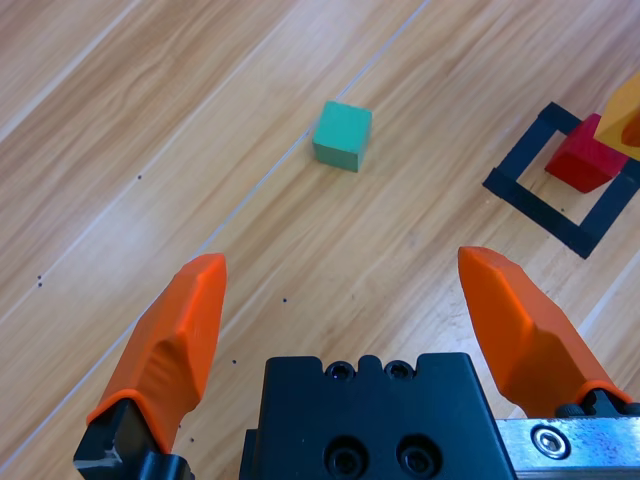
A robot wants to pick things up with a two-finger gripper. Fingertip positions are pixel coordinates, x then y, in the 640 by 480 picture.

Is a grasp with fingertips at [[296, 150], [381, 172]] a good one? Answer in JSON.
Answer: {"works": true}

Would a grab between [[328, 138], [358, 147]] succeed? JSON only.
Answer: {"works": false, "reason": "too_narrow"}

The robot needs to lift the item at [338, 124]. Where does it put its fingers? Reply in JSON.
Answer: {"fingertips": [[310, 134], [377, 151]]}

